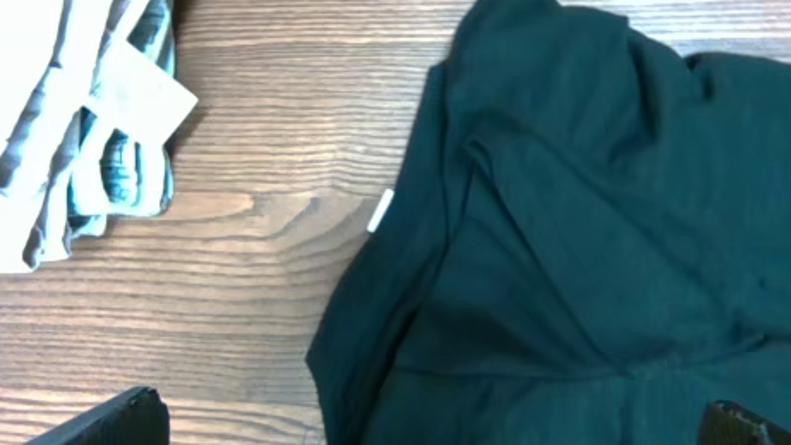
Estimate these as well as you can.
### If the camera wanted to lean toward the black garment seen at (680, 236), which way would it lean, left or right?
right

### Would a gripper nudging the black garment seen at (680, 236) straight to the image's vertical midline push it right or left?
left

